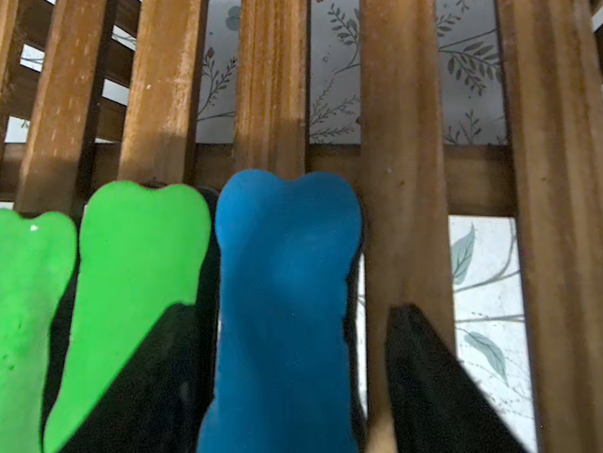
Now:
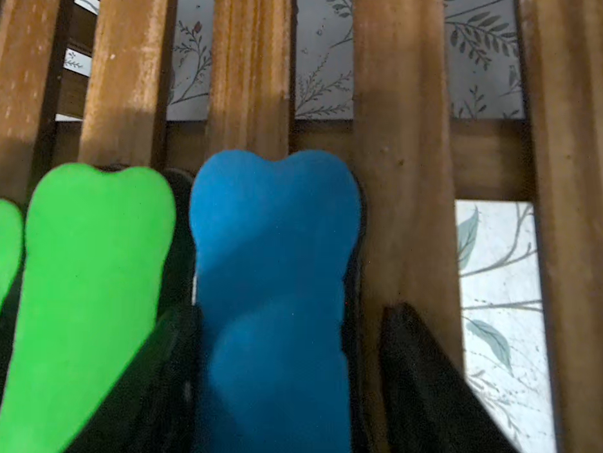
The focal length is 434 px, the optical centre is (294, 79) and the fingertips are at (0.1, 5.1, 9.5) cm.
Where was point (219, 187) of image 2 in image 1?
[241, 202]
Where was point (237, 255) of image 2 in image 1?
[256, 261]
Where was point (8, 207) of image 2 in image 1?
[63, 218]
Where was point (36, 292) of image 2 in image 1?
[89, 292]
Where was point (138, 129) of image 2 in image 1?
[172, 150]
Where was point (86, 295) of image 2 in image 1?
[133, 294]
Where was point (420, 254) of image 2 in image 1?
[419, 262]
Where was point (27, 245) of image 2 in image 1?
[81, 251]
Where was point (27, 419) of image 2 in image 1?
[82, 401]
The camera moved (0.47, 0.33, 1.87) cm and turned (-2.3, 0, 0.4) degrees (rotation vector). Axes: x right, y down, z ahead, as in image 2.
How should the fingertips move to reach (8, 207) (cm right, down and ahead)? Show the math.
Same point in image 1: (63, 218)
Lens distortion: small
Without the rotation = (63, 218) rotated by (2.3, 0, -0.4) degrees = (67, 201)
Disparity in x = 67 − 8 = 59 px
Pixels from centre = 67 − 294 = -227 px
Depth = (focal length × move right − pixels from centre × move ahead) ÷ disparity = (434 × 0.47 − (-227) × 1.87) ÷ 59 = (203.98 − (-424.49)) ÷ 59 = 628.47 ÷ 59 = 10.7 cm
Right of the camera ≈ -7.1 cm
Down from the camera ≈ 2.9 cm
From the fingertips = (right, down, depth) − fingertips = (-7.1, 2.9, 10.7) − (0.1, 5.1, 9.5) = (-7.2, -2.2, 1.2) cm
Between the fingers? no
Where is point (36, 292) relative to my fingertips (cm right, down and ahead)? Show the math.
Same point in image 1: (89, 292)
Lens distortion: small
Without the rotation = (89, 292) rotated by (2.3, 0, -0.4) degrees = (94, 272)
Disparity in x = 94 − 36 = 58 px
Pixels from centre = 94 − 294 = -200 px
Depth = (focal length × move right − pixels from centre × move ahead) ÷ disparity = (434 × 0.47 − (-200) × 1.87) ÷ 58 = (203.98 − (-374)) ÷ 58 = 577.98 ÷ 58 = 10.0 cm
Right of the camera ≈ -5.9 cm
Down from the camera ≈ 4.6 cm
From the fingertips = (right, down, depth) − fingertips = (-5.9, 4.6, 10.0) − (0.1, 5.1, 9.5) = (-6.0, -0.5, 0.5) cm
Between the fingers? no
